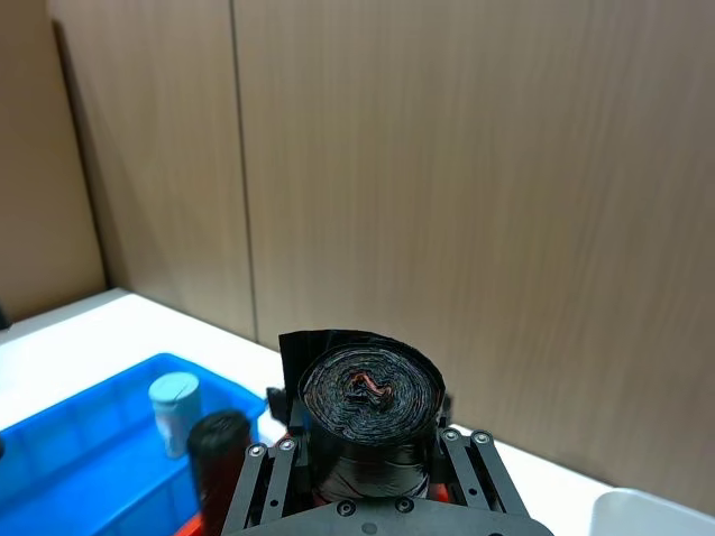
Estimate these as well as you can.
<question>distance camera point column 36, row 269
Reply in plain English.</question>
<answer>The distance between the lens and point column 36, row 269 is 29.5 inches.</answer>
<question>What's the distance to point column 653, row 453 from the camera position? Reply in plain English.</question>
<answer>The distance between the lens and point column 653, row 453 is 16.6 inches.</answer>
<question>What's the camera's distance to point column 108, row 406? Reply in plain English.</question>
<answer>Seen from the camera, point column 108, row 406 lies at a depth of 18.9 inches.</answer>
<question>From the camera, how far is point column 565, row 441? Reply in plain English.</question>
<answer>The distance between the camera and point column 565, row 441 comes out to 18.5 inches.</answer>
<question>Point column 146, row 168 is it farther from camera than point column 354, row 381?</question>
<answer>yep</answer>
